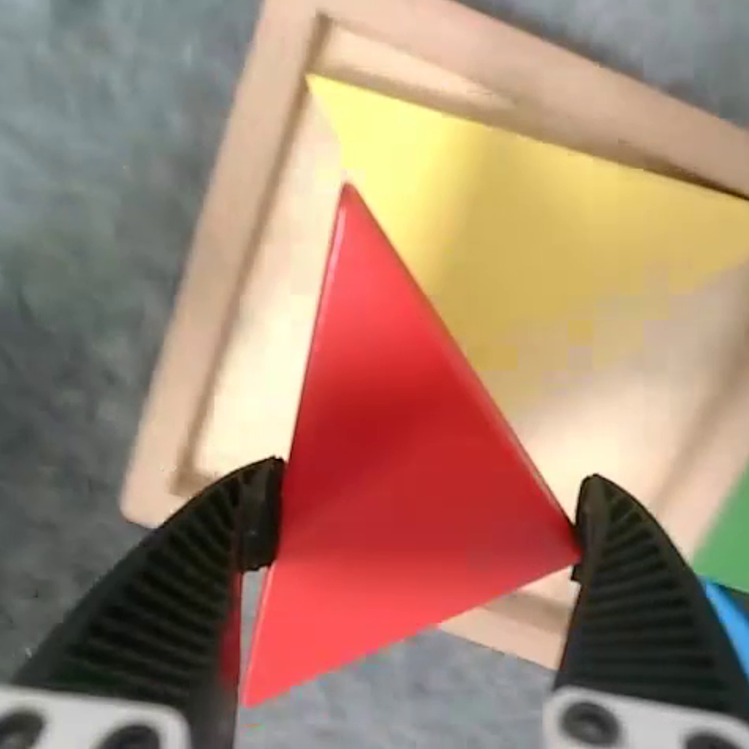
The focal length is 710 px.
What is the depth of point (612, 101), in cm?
13.0
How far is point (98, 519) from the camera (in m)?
0.171
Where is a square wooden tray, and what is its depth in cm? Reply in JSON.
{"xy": [672, 421], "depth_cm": 15.3}
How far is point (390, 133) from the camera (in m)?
0.133
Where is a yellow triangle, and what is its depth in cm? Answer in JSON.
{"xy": [529, 237], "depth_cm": 13.8}
